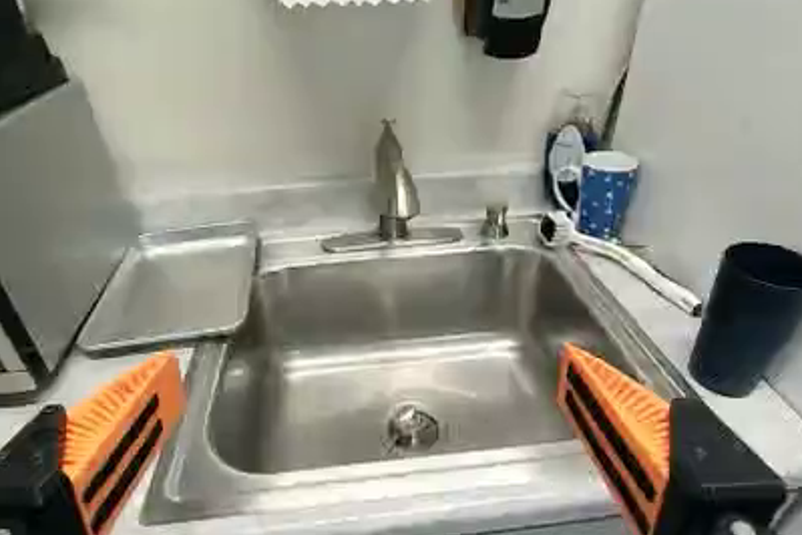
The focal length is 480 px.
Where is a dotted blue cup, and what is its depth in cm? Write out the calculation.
Pixel: (610, 173)
Opposite edges: (598, 236), (612, 152)
Size in the image = √((612 − 598)² + (236 − 152)²) = 85 px
Real size ≈ 14.2 cm
Distance from the camera = focal length × real size / size in the image = 480 × 14.2 / 85 = 80.2 cm
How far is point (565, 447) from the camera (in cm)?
51.8
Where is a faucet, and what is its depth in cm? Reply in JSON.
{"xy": [394, 184], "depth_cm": 79.0}
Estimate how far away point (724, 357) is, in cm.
53.7
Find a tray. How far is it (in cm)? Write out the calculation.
Pixel: (179, 284)
Opposite edges: (101, 297), (252, 276)
Size in the image = √((252 − 101)² + (297 − 276)²) = 152 px
Real size ≈ 23.2 cm
Distance from the camera = focal length × real size / size in the image = 480 × 23.2 / 152 = 73.3 cm
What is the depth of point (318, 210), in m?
0.926
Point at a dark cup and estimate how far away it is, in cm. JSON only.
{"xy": [764, 284], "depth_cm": 46.7}
